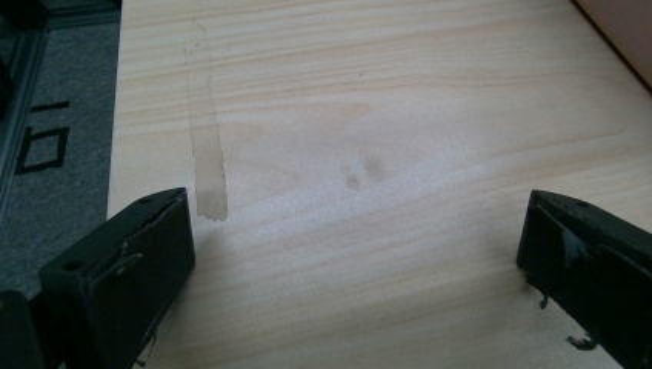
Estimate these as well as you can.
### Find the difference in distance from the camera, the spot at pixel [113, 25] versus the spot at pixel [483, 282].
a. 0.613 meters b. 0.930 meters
b.

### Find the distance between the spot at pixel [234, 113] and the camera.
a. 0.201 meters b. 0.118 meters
b.

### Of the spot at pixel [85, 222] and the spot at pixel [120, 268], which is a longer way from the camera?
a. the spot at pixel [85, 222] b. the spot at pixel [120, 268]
a.

